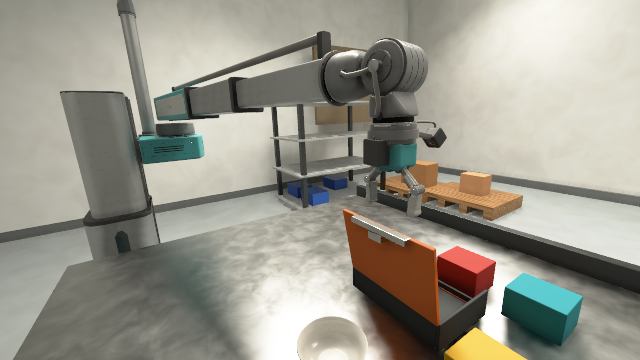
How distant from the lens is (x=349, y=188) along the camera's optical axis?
4278 millimetres

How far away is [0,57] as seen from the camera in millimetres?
2692

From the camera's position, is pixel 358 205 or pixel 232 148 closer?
pixel 358 205

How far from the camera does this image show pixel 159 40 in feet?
11.048

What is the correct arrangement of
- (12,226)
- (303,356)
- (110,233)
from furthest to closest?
(12,226)
(110,233)
(303,356)

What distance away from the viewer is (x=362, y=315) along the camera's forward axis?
51.7 centimetres

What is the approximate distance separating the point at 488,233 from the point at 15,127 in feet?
14.403

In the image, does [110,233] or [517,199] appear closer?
[110,233]

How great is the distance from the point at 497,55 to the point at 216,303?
5393mm

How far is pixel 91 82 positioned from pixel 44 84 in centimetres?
41.1

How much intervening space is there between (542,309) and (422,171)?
3563 millimetres

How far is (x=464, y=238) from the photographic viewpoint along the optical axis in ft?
2.666

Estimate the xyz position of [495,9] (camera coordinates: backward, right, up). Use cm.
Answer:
(-421.2, 283.2, 275.2)

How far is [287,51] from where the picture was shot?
0.485 m

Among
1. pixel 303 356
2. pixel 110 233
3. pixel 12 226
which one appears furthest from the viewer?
pixel 12 226

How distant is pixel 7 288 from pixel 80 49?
2.545 metres

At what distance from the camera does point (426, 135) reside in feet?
1.288

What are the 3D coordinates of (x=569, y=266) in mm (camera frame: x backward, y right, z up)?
(-634, 606, -210)

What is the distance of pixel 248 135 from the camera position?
13.769ft

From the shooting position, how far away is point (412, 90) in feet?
1.148

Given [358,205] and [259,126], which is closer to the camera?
[358,205]

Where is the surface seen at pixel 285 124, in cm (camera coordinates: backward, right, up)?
(-450.3, -59.5, 95.8)

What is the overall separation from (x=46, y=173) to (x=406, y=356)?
4.228 m
